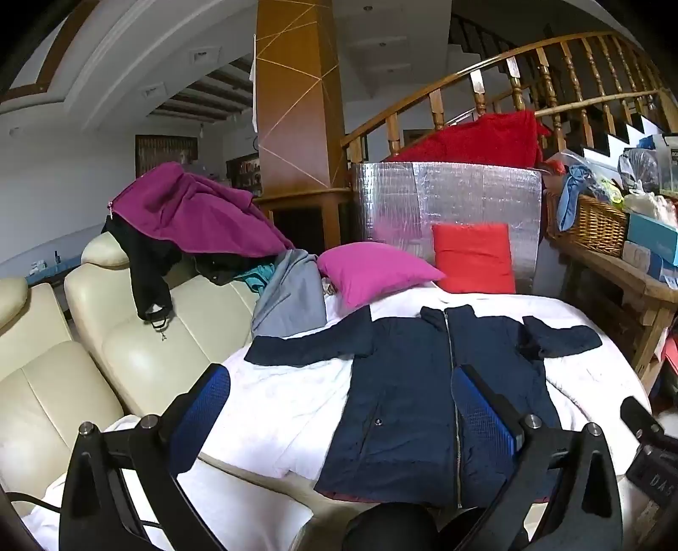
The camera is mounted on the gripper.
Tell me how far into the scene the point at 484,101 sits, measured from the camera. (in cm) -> The point at 484,101 sits about 95.6 cm away.
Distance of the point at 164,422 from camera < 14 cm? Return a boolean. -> True
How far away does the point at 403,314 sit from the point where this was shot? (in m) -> Somewhere near 0.892 m.
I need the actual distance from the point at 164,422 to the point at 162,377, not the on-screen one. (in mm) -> Roughly 591 mm.
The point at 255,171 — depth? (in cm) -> Estimated at 435.4 cm.
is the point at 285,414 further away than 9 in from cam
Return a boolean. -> True
